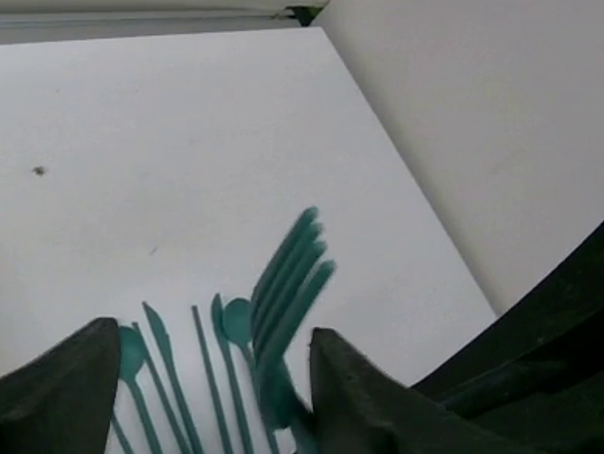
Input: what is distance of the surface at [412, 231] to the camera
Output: About 33.3 inches.
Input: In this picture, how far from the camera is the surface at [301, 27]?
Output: The depth is 37.0 inches.
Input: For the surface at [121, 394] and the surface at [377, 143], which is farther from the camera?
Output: I think the surface at [377, 143].
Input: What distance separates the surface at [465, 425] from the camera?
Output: It's roughly 3.4 inches from the lens.
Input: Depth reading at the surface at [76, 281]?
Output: It's about 20.6 inches away.
